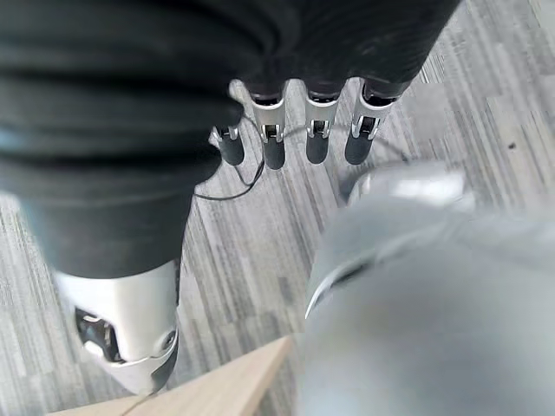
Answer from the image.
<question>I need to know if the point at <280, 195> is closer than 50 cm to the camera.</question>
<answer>No</answer>
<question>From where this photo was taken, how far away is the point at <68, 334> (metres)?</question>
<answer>0.774</answer>
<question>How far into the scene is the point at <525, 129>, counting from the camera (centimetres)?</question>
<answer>50.8</answer>
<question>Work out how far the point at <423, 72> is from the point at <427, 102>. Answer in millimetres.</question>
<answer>64</answer>
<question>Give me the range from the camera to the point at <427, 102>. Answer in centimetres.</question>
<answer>55.2</answer>
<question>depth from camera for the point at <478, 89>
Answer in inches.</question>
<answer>20.9</answer>
